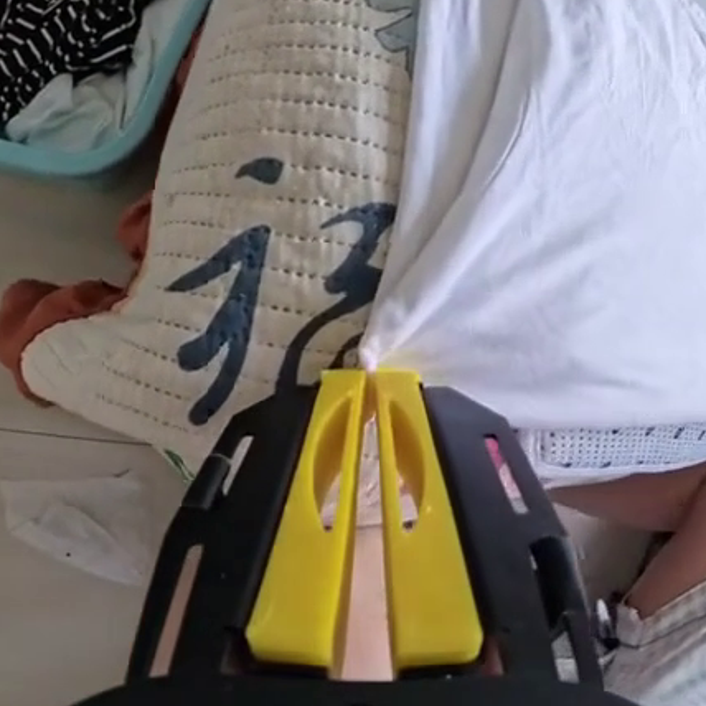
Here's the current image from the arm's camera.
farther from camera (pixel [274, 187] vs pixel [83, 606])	pixel [83, 606]
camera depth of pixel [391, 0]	6.7 in
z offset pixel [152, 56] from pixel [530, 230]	7.6 in
